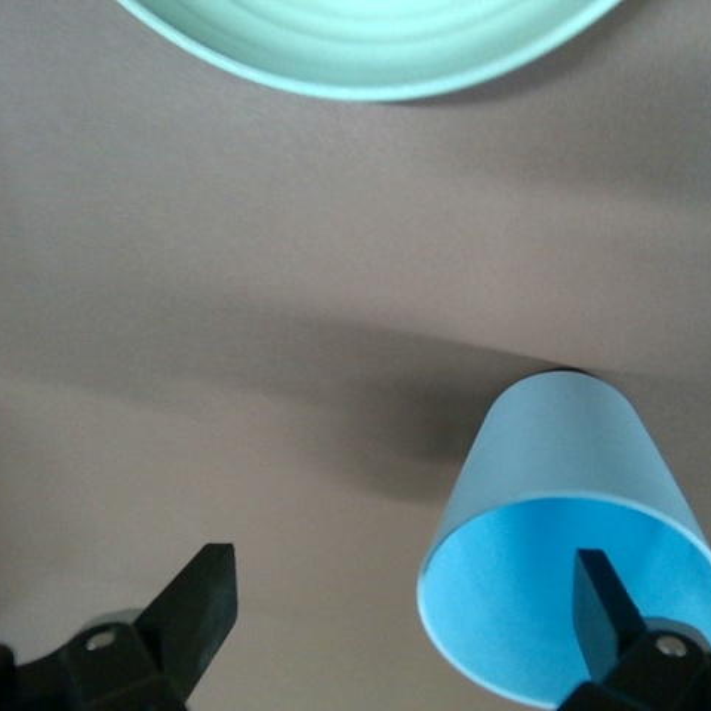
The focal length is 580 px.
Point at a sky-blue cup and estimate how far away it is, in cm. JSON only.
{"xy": [563, 474], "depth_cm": 13.4}
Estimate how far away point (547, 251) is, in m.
0.187
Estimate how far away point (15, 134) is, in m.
0.193
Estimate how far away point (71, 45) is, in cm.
17.8
